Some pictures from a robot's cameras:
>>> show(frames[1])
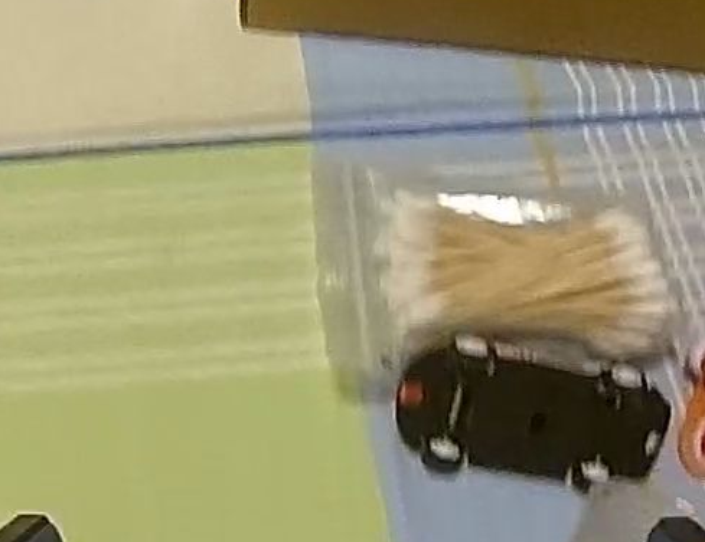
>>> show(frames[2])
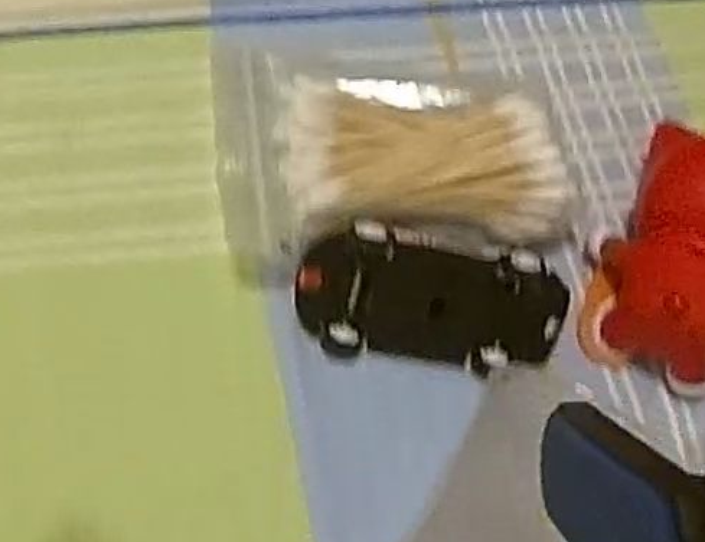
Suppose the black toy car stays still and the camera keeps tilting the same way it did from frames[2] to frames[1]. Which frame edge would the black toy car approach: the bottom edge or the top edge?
the bottom edge
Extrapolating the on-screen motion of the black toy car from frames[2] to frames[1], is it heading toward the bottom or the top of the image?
the bottom
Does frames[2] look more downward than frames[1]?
yes
